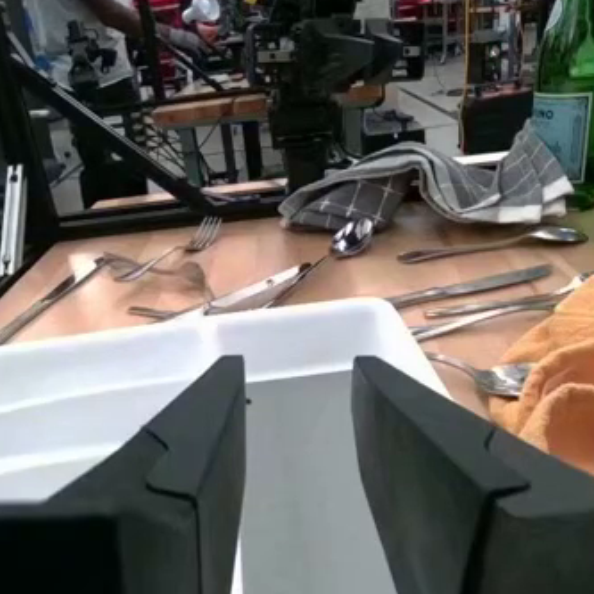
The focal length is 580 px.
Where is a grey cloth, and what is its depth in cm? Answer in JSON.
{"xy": [514, 193], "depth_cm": 58.1}
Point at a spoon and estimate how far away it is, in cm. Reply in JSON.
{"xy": [550, 234], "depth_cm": 55.3}
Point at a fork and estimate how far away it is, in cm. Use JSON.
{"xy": [204, 238], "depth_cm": 67.7}
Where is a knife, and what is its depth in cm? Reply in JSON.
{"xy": [534, 273], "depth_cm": 49.9}
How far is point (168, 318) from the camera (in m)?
0.518
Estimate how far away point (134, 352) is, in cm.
39.9
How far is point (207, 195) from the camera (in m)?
0.756
